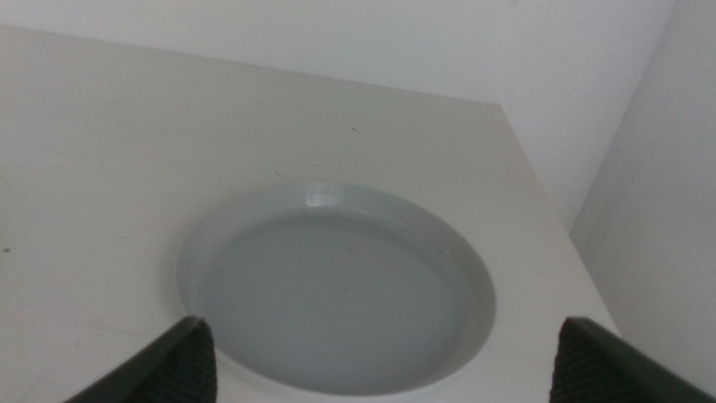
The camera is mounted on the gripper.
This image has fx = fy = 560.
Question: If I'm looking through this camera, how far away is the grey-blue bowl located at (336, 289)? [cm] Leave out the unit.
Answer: 34

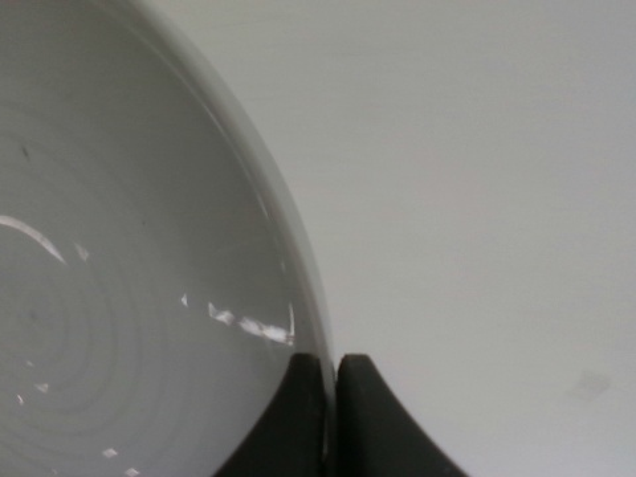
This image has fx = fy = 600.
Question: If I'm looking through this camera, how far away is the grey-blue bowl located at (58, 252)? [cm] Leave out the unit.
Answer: 14

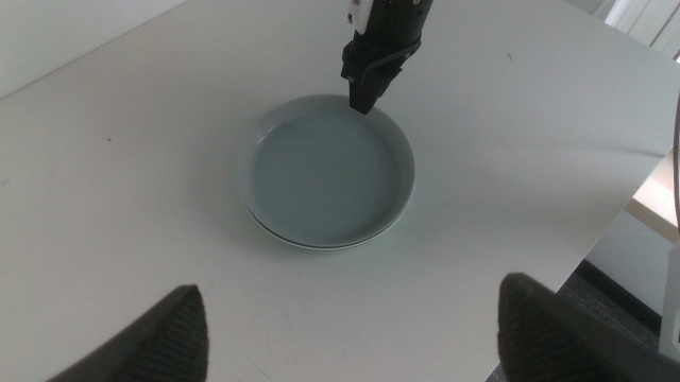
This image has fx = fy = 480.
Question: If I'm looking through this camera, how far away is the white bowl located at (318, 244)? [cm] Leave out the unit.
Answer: 47

